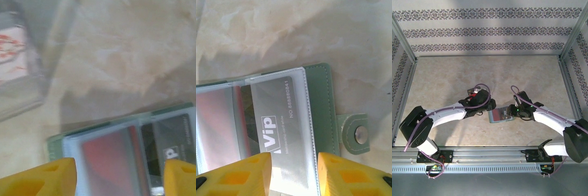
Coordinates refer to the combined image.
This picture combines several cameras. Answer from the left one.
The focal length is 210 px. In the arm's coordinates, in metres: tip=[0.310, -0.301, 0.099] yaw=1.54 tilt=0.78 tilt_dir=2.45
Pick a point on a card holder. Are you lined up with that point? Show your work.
Card holder: pixel (130, 146)
Spot straight below the gripper: (69, 149)
Offset right in the image ≈ 0.052 m
Offset up in the image ≈ 0.000 m
Image right, in the arm's axes = (cos(yaw), sin(yaw)) = (cos(1.54), sin(1.54)) = (0.031, 1.000)
Image up, in the arm's axes = (-sin(yaw), cos(yaw)) = (-1.000, 0.031)
Move = offset right × image right + offset up × image up = 0.052 × (0.031, 1.000) + 0.000 × (-1.000, 0.031) = (0.002, 0.052) m
Target = tip + move = (0.310, -0.301) + (0.002, 0.052) = (0.312, -0.249) m
Length of the move = √(0.002² + 0.052²) = 0.052 m
Lined up (within 0.02 m)? 0.052 ≥ 0.02, so no
